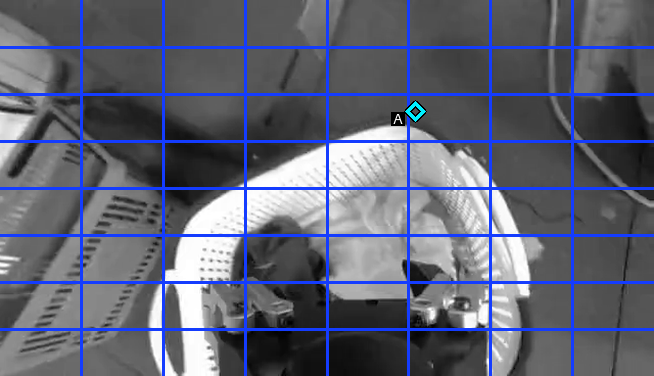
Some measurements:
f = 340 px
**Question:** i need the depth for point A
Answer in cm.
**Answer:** 65.8

